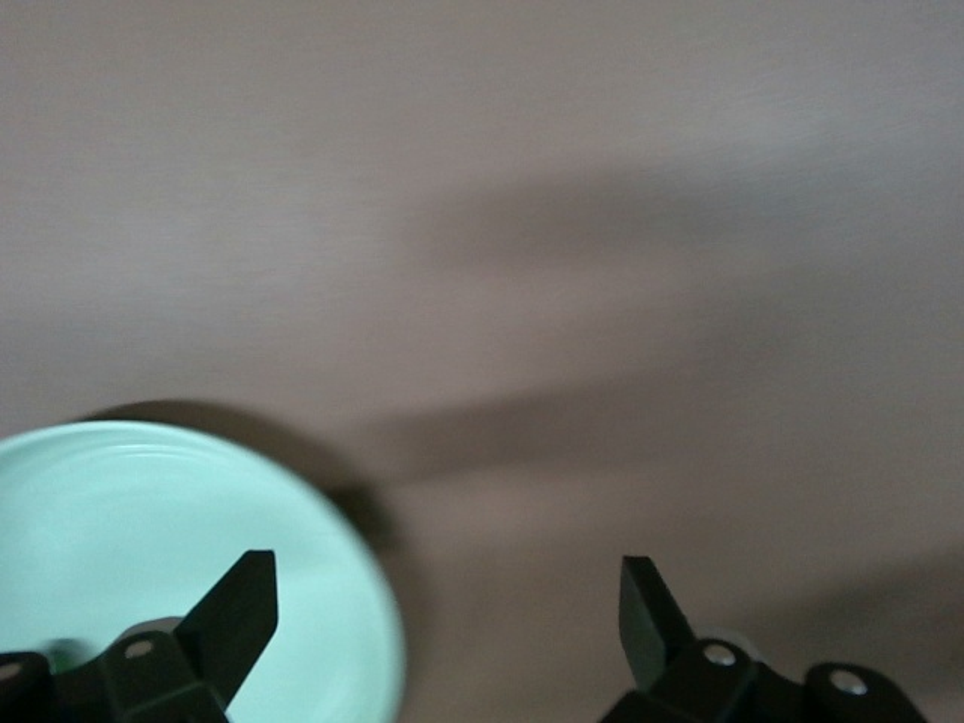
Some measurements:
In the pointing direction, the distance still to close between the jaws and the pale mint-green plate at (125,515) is 2.8 inches.
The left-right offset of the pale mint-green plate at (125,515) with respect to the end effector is 5.4 inches left.
